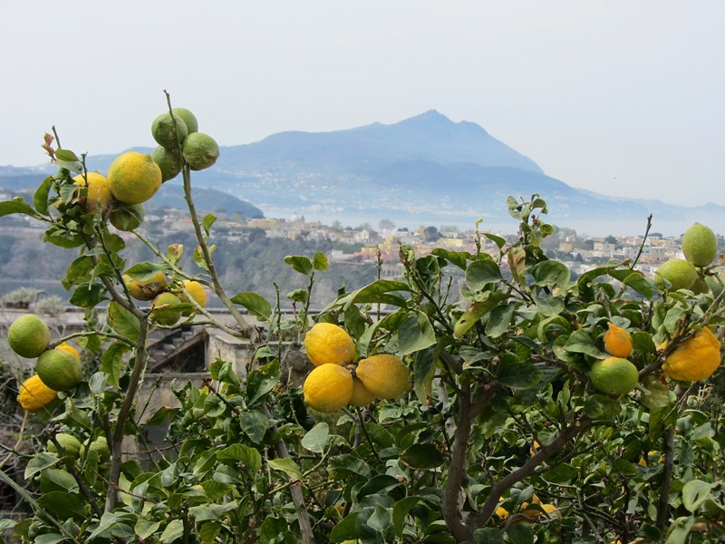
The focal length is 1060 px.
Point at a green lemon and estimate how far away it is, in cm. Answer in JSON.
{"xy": [700, 245], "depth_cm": 171.9}
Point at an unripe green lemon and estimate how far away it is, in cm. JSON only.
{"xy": [614, 375], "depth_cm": 144.5}
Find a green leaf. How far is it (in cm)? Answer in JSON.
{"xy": [63, 505], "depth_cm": 185.8}
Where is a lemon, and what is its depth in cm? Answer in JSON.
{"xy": [383, 375], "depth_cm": 159.2}
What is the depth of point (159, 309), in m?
1.906
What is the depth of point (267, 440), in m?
1.850
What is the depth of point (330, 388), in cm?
159.6
